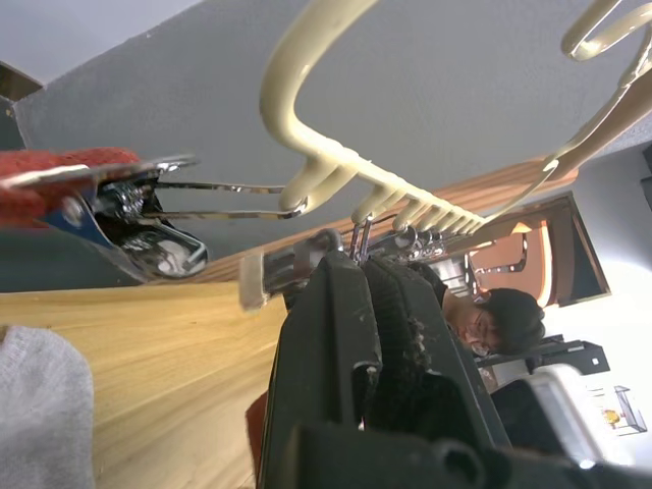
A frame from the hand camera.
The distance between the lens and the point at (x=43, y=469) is 231 mm.
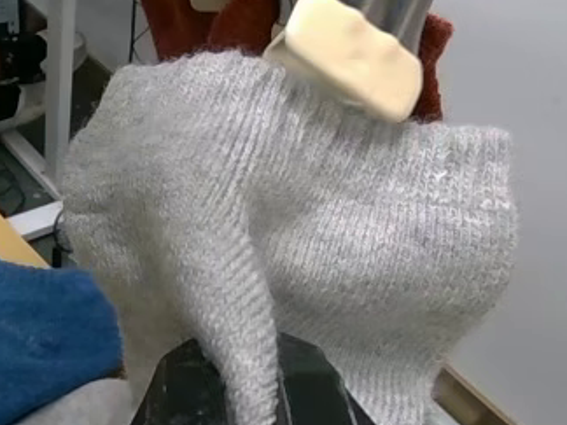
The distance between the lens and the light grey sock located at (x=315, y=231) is 96 mm.
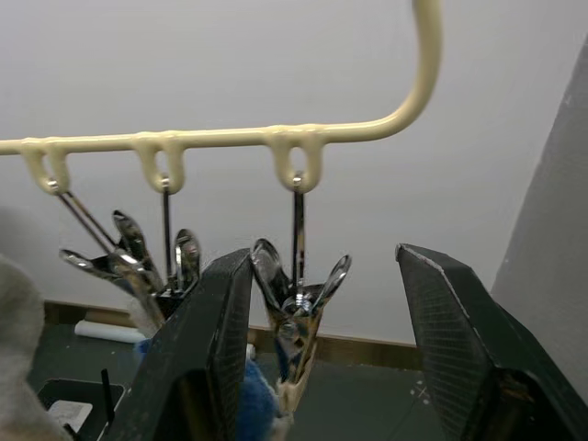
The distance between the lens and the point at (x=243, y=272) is 91 mm.
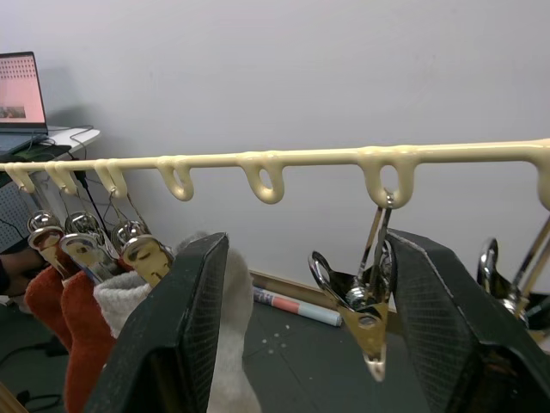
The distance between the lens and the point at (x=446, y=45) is 643 mm.
